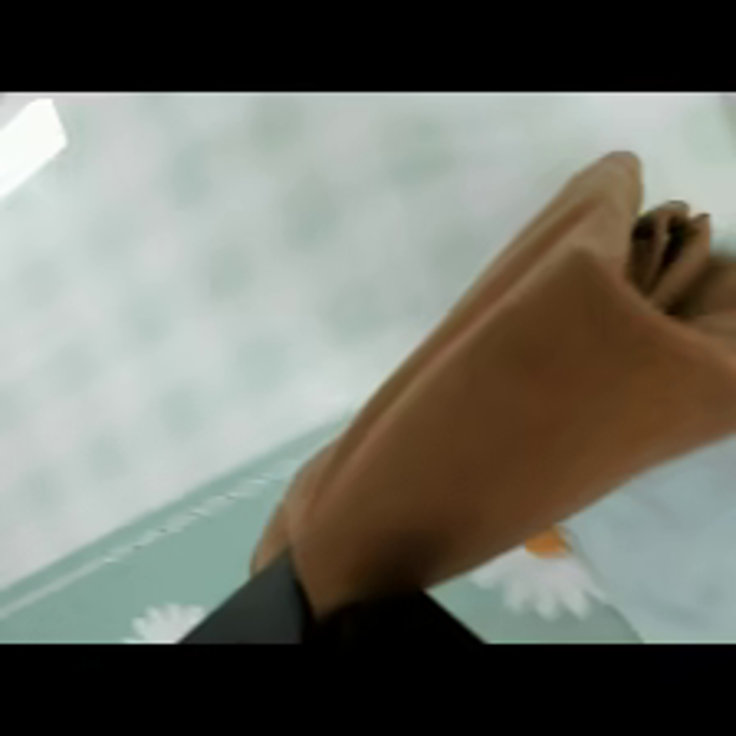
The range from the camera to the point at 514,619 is 52.1 cm.
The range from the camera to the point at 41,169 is 63.6 cm.
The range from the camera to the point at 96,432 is 64.0 cm.
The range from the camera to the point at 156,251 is 59.7 cm.
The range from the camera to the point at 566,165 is 47.3 cm.
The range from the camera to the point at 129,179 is 60.3 cm.
